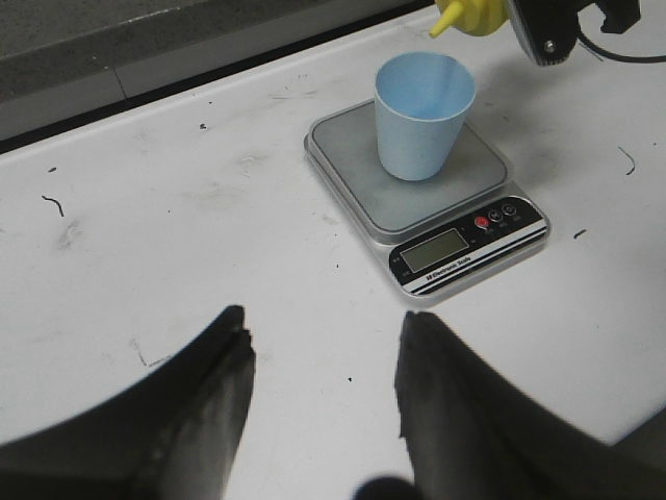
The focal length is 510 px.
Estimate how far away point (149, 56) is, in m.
0.507
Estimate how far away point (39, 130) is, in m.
0.521
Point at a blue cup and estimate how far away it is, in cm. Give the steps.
Pixel: (424, 89)
Edge pixels: (425, 52), (425, 178)
Size in the image = 178 - 52 = 126 px
Real size ≈ 9.9 cm
Distance from the camera = focal length * real size / size in the image = 510 * 9.9 / 126 = 40.1 cm
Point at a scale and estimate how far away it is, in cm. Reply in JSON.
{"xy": [444, 231], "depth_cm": 42.4}
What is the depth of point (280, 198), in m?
0.475
